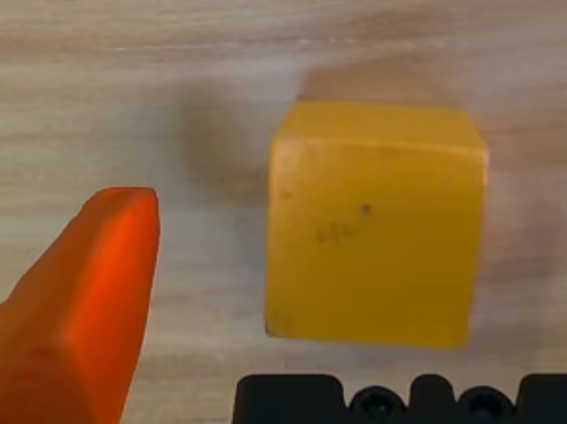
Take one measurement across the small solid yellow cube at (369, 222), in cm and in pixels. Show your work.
Real size ≈ 3.9 cm
Opposite edges: (266, 216), (482, 229)
Size in the image = √((482 - 266)² + (229 - 216)²) = 216 px
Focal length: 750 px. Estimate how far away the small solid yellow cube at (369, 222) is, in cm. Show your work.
Distance = focal length × real size / size in the image = 750 × 3.9 / 216 = 13.5 cm
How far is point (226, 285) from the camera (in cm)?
18.4
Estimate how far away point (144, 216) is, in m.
0.131
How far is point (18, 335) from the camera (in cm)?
9.8
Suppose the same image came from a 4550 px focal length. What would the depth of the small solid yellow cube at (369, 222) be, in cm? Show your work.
Distance = focal length × real size / size in the image = 4550 × 3.9 / 216 = 82.2 cm
